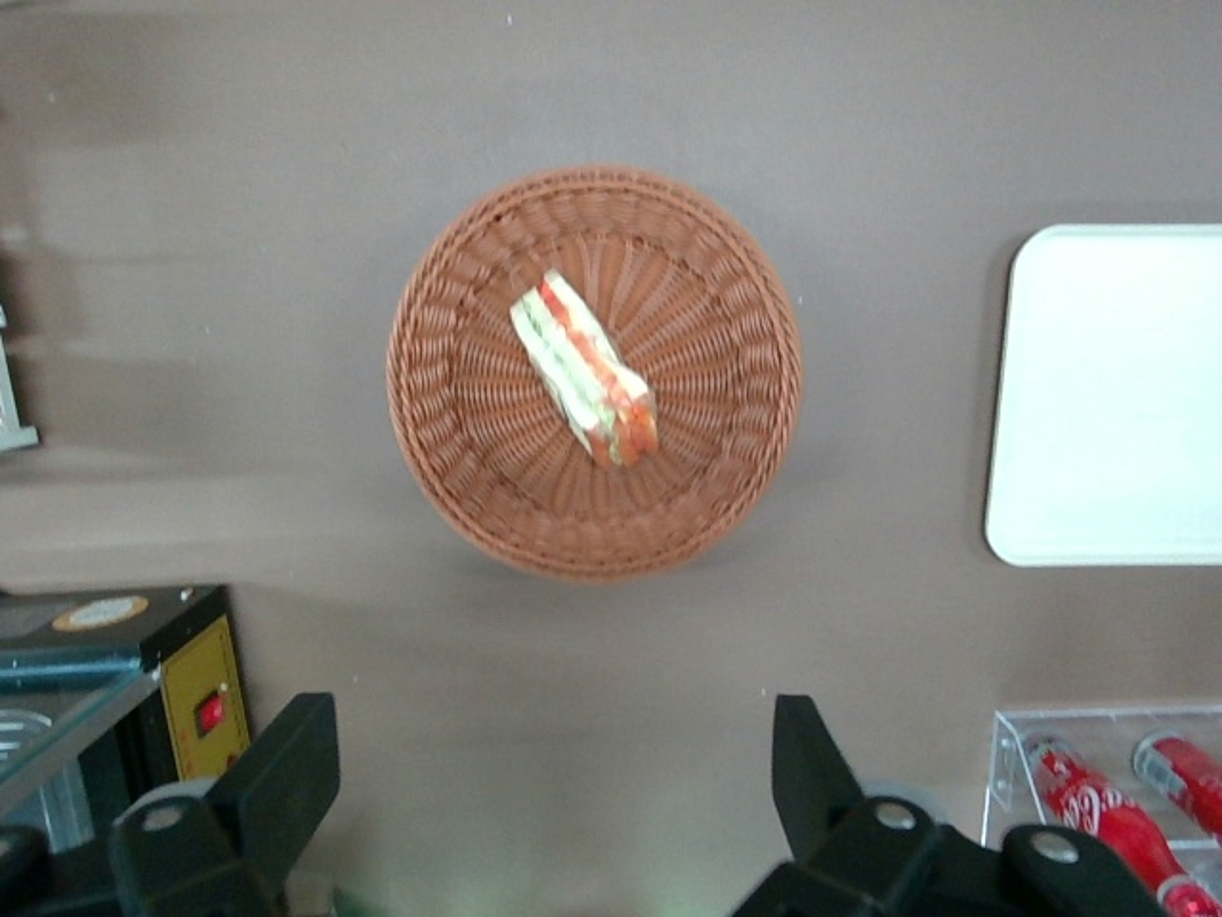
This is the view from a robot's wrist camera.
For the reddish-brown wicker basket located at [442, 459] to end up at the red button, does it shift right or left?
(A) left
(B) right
A

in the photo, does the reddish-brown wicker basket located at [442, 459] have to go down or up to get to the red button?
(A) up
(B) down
B

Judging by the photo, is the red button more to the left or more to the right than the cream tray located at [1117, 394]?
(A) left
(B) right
A

